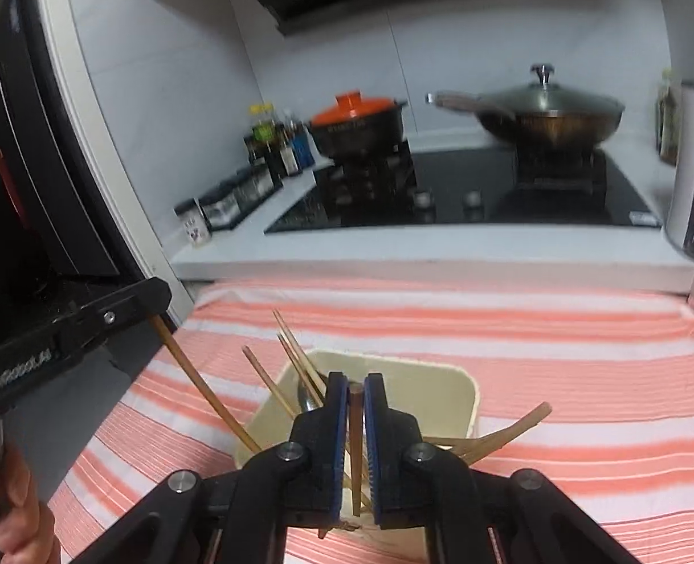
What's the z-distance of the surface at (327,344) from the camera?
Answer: 482 mm.
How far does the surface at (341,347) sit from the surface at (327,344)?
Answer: 24 mm.
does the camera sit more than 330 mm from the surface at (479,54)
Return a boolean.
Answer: True
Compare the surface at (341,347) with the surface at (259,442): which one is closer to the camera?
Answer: The surface at (259,442).
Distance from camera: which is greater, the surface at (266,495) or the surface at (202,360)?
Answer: The surface at (202,360).
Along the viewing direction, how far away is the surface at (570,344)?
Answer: 355 mm.
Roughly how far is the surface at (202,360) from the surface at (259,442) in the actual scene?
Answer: 323 mm.
